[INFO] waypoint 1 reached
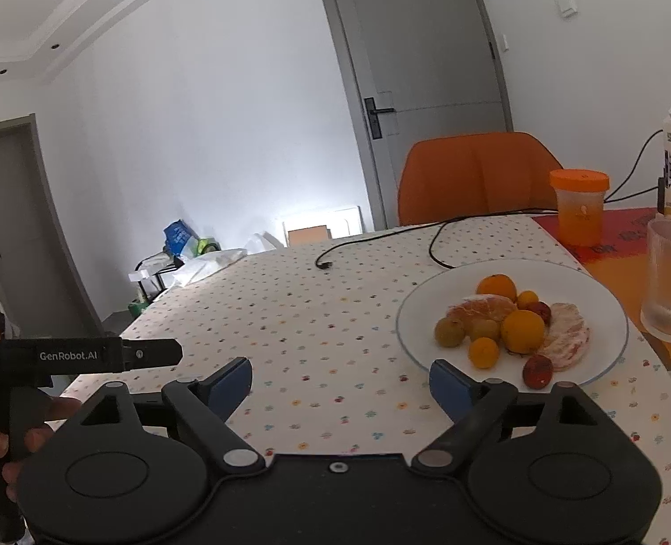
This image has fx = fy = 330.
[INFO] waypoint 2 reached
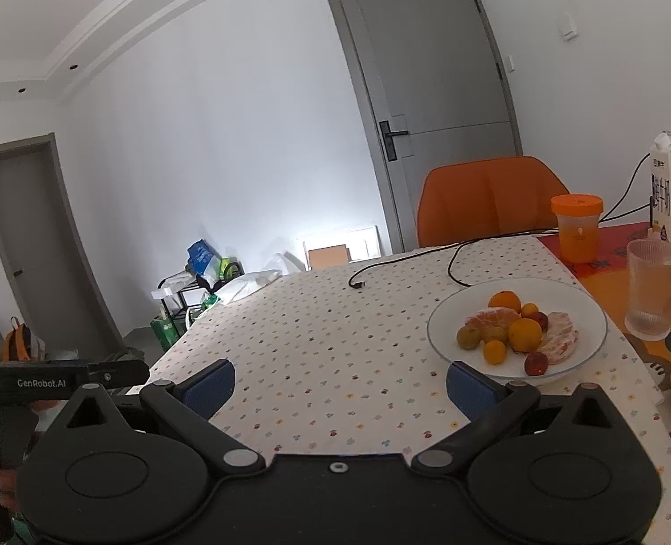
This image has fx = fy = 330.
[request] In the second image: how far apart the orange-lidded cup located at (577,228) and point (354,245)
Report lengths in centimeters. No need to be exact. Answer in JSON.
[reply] {"answer_cm": 159}
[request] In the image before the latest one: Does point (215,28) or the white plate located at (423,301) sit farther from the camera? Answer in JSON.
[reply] {"answer": "point (215,28)"}
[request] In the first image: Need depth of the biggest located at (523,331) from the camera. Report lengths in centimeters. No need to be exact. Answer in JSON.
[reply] {"answer_cm": 23}
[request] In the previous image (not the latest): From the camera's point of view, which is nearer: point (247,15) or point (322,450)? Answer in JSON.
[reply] {"answer": "point (322,450)"}
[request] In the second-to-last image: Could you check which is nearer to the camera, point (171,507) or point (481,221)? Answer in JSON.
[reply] {"answer": "point (171,507)"}
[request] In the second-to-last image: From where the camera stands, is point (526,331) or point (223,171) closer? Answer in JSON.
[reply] {"answer": "point (526,331)"}
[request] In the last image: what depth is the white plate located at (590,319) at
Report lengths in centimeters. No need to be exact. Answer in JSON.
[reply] {"answer_cm": 29}
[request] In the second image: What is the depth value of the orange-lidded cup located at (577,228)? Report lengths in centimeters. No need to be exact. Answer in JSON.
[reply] {"answer_cm": 46}
